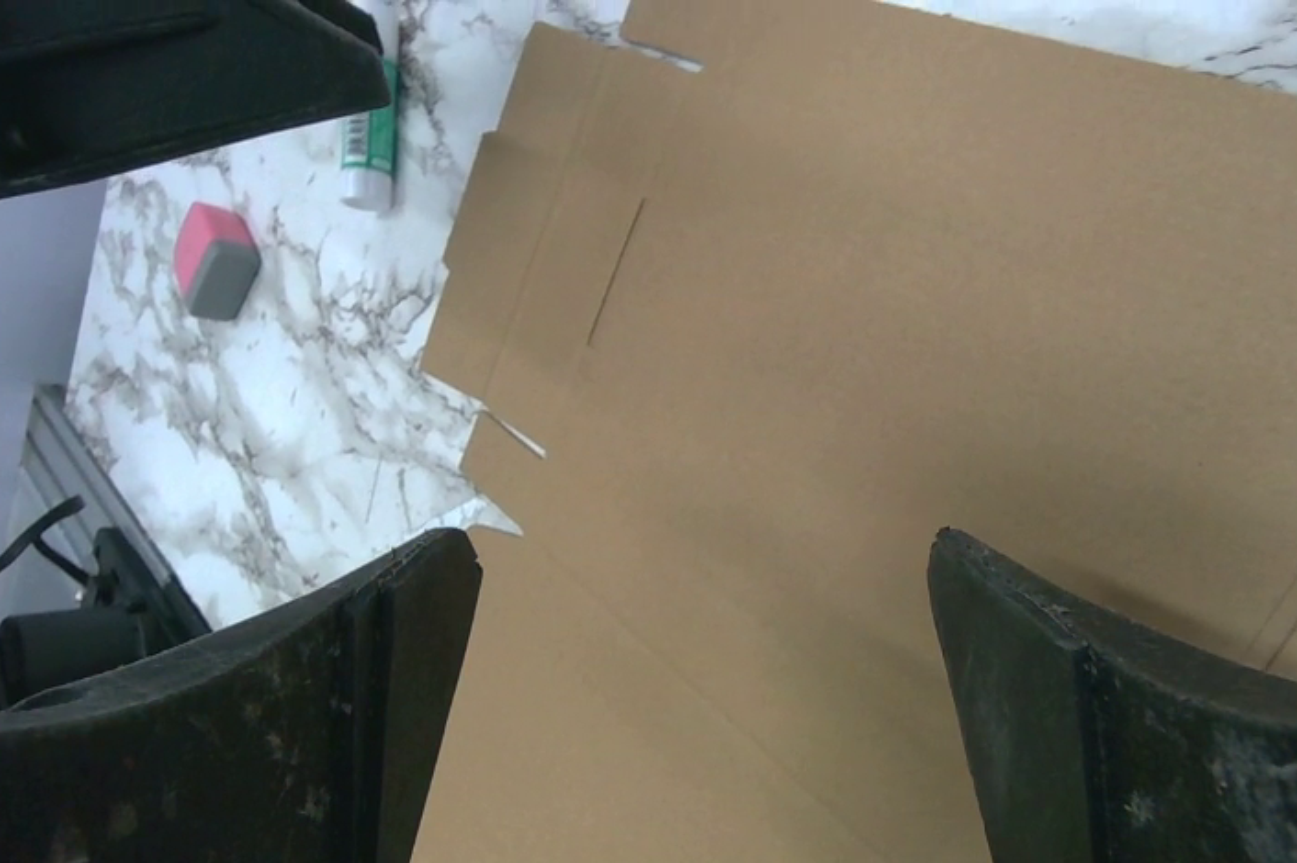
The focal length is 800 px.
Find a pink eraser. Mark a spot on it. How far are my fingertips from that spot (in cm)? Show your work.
Where the fingertips would meet: at (699, 547), depth: about 14.9 cm
Pink eraser: at (215, 248), depth: about 39.0 cm
Forward = object depth - fingertip depth = 39.0 - 14.9 = 24.1 cm
Right of the fingertips: about -24.7 cm
Down from the fingertips: about -11.6 cm
Distance = sqrt(forward^2 + right^2 + down^2) = sqrt(24.1^2 + (-24.7)^2 + (-11.6)^2) = 36.4 cm
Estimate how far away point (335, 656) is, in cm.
9.7
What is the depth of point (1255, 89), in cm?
15.7
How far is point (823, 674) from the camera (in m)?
0.208
